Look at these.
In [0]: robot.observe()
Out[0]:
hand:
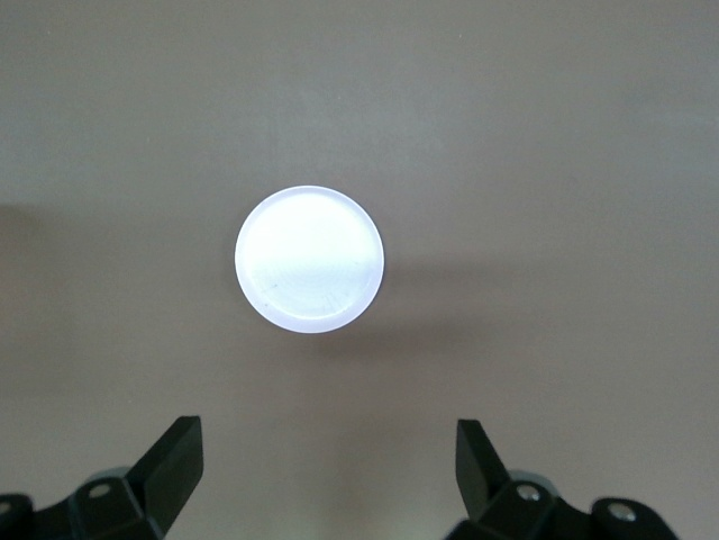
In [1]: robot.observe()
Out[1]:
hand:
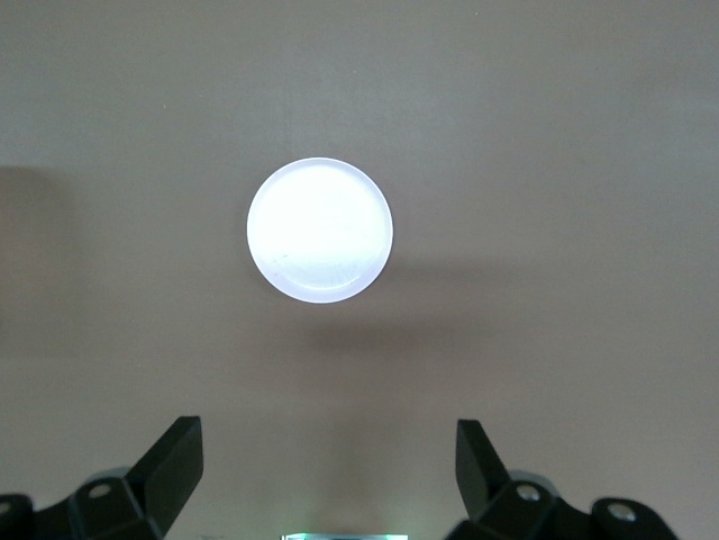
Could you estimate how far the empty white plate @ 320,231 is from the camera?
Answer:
0.567m or so.
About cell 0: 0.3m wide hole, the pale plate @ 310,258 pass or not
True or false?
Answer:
True.
